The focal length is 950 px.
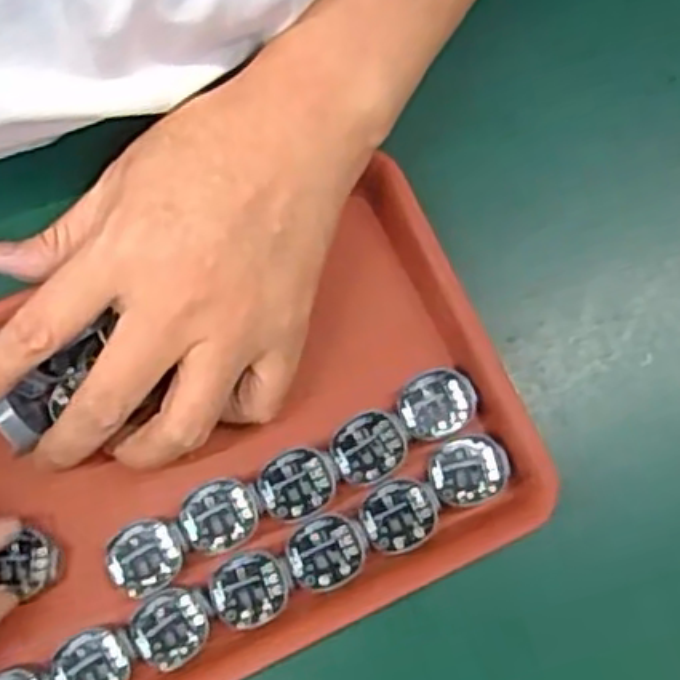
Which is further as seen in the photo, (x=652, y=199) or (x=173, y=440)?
(x=652, y=199)

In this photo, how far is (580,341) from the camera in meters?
0.372

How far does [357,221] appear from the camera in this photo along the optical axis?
37.8 cm

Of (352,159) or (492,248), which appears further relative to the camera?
(492,248)

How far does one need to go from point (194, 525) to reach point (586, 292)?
17.5 centimetres

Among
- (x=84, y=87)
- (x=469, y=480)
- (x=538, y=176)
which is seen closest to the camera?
(x=84, y=87)

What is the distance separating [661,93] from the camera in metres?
0.396

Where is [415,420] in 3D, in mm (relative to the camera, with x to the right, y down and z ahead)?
(28, 29, 359)

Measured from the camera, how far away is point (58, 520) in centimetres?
35.8

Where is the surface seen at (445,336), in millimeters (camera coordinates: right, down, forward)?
(41, -2, 365)

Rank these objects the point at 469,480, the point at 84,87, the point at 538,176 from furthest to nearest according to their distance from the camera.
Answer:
the point at 538,176
the point at 469,480
the point at 84,87

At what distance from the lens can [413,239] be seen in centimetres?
36.5

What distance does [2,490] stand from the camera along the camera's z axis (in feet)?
1.173

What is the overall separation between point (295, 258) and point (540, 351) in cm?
10.8

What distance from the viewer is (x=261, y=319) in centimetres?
32.3

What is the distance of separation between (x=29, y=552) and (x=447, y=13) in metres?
0.246

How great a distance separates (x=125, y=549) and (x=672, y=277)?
0.234m

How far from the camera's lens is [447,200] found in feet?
1.255

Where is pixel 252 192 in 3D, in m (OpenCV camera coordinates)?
(-0.030, -0.050, 0.318)

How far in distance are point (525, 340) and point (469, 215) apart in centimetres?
5.6

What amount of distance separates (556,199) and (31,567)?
0.803 feet

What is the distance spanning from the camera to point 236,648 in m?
0.344

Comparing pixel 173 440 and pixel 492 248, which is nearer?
pixel 173 440
